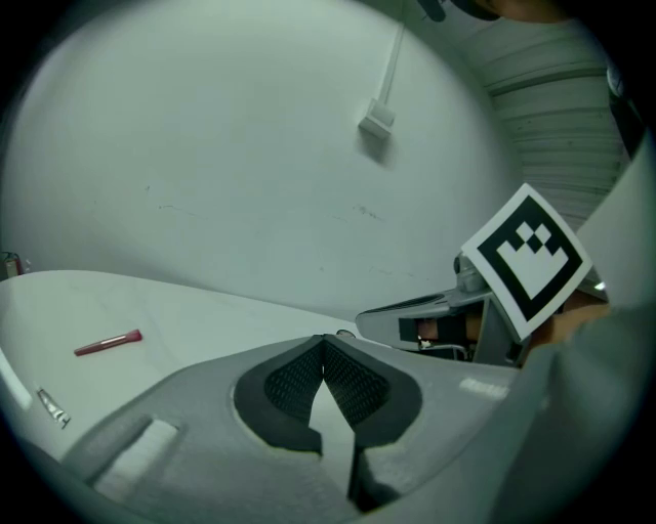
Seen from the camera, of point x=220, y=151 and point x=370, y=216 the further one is point x=370, y=216.
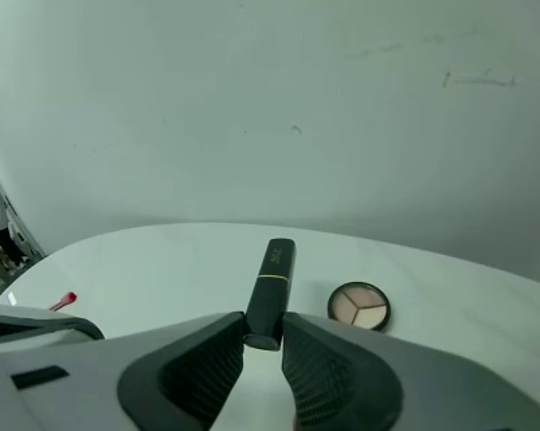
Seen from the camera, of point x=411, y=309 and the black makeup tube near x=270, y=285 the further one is point x=411, y=309.
